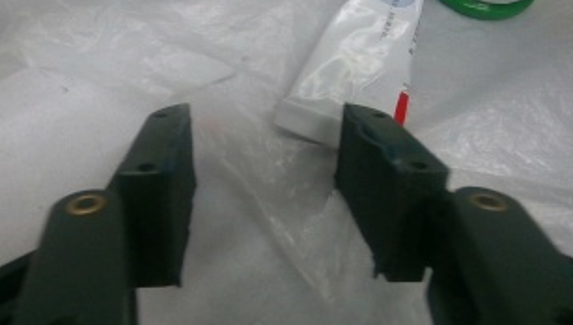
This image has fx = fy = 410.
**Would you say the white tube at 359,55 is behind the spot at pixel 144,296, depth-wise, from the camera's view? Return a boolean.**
True

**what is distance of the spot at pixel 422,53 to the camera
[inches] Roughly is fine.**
Approximately 5 inches.

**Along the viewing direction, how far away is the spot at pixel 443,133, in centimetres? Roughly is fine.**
Approximately 12 centimetres.

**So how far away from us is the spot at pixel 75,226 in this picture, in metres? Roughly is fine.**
Approximately 0.06 metres.

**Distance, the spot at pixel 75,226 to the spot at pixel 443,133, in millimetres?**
Approximately 98 millimetres.

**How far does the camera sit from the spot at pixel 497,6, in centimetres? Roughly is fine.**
Approximately 14 centimetres.

